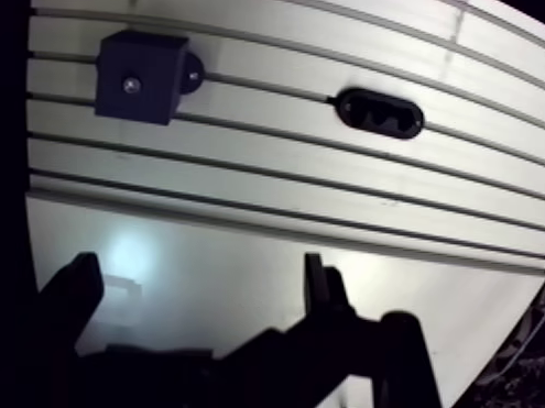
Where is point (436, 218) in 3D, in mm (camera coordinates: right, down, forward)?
(219, 18, 534)

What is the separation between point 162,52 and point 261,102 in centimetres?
13.5

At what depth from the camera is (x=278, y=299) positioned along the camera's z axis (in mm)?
580

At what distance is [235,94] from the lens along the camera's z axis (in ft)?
1.45

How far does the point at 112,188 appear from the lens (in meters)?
0.49

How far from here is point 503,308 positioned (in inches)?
24.23

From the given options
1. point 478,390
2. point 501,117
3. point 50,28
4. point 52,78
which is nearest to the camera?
point 50,28

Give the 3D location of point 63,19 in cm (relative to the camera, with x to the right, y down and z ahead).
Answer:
(-22.6, -20.2, 38.5)

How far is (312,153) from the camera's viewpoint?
482 millimetres

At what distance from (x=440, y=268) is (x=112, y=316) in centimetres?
48.4

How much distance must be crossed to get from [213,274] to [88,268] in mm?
401

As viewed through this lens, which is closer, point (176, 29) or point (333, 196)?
point (176, 29)

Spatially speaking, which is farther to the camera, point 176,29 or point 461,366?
point 461,366

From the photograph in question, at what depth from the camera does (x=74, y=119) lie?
44.4 centimetres

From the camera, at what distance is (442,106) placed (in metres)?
0.46

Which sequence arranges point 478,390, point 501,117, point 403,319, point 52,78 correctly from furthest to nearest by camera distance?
point 478,390 → point 501,117 → point 52,78 → point 403,319

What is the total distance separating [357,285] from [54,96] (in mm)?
464

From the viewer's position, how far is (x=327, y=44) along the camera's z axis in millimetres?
418

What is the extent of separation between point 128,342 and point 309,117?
17.18 inches

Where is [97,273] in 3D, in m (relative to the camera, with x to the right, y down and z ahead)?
(-0.073, 0.029, 0.164)

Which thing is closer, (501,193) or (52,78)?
(52,78)

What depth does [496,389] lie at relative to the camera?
6.974ft

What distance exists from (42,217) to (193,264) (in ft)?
0.70
